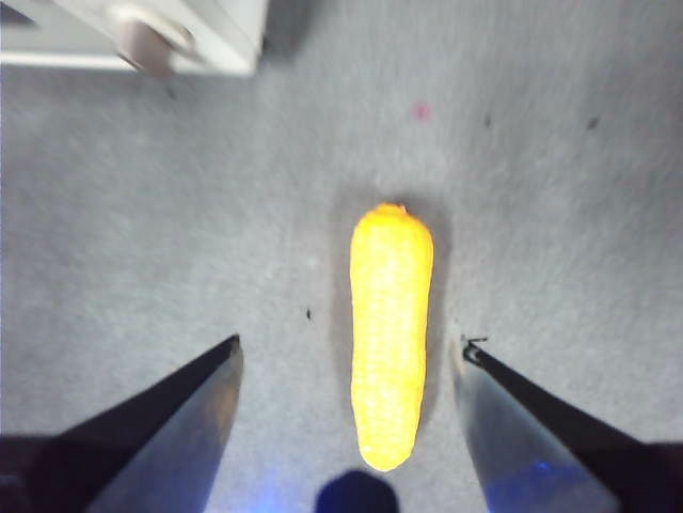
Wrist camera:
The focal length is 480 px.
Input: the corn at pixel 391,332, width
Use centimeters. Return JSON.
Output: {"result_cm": 3.8}
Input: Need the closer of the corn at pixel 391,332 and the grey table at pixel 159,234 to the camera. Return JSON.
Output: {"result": "corn"}
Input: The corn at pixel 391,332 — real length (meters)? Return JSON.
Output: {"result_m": 0.137}
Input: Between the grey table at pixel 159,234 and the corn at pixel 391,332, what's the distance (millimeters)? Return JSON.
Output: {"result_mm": 164}
